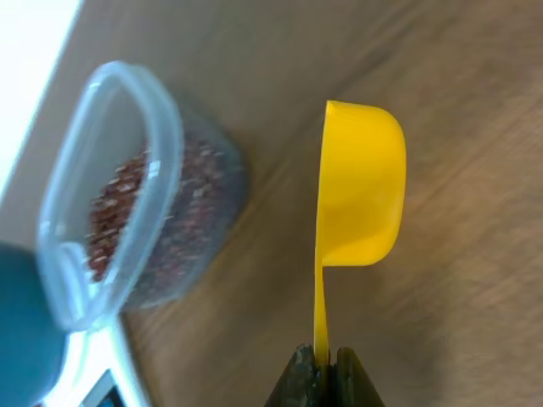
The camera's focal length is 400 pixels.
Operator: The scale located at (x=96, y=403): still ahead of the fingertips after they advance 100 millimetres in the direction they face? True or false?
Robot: true
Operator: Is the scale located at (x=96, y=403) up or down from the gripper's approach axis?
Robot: down
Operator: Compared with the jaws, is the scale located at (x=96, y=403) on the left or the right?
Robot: left
